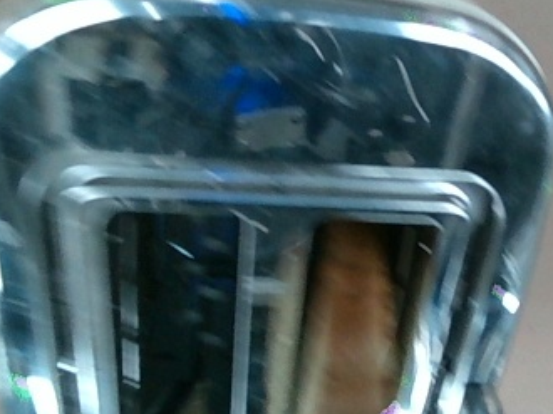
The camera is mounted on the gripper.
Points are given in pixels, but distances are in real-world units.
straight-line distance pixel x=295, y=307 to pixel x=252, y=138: 5.3cm
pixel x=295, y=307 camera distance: 18.3cm
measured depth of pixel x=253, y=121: 15.4cm
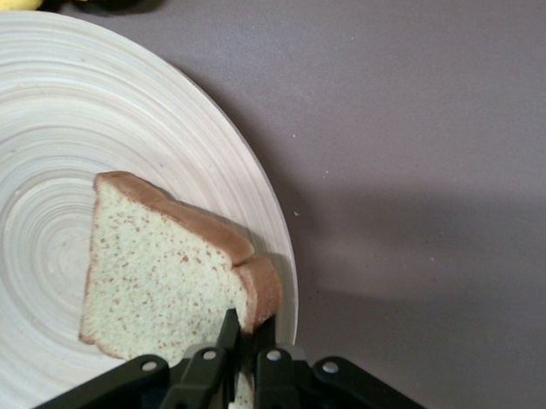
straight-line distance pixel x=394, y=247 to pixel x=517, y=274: 7.2cm
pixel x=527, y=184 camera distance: 18.8cm
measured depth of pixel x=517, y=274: 19.7cm
